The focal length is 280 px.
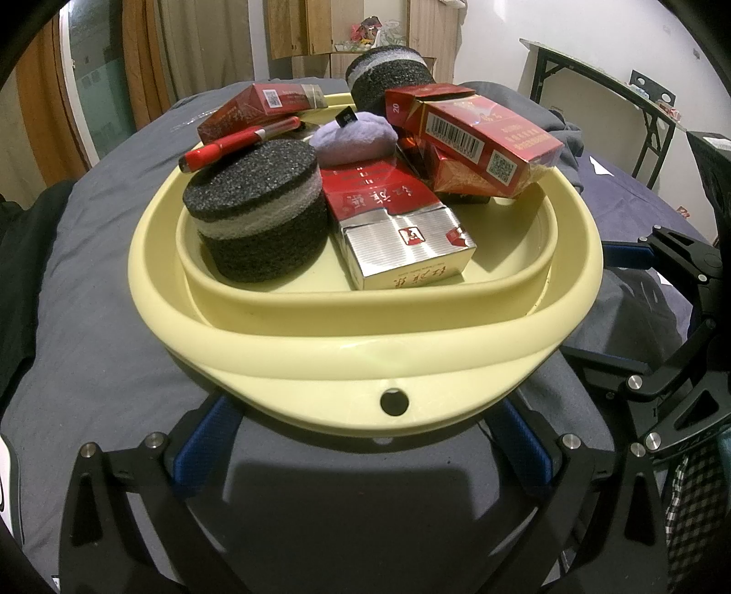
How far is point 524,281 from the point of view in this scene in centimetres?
9.9

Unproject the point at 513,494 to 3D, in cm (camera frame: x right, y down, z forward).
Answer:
(6.0, 7.2, 8.2)

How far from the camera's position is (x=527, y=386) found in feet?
0.319

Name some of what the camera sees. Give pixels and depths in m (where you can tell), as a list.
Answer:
- red pack [261, 108]: 0.123 m
- pale yellow basin [361, 347]: 0.079 m
- barcode [454, 137]: 0.114 m
- pale band [256, 210]
- red pen [238, 142]: 0.111 m

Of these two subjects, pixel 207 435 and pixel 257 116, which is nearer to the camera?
pixel 207 435

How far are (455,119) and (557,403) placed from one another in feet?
0.447

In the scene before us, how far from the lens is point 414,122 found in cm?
12.6

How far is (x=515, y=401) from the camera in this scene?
3.57 inches

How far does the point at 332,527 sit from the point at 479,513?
5.5 centimetres

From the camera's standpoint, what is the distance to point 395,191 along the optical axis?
0.455 ft

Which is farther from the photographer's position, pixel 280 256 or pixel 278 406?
pixel 280 256

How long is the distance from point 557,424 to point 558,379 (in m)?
0.019

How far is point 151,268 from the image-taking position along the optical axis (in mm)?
105

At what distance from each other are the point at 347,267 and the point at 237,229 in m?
0.058

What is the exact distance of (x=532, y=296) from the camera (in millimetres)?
107

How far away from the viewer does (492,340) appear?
0.080 metres

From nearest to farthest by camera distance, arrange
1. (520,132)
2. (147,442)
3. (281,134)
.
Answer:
(147,442) → (520,132) → (281,134)

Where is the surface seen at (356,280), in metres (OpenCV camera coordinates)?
(-0.002, -0.015, 0.131)
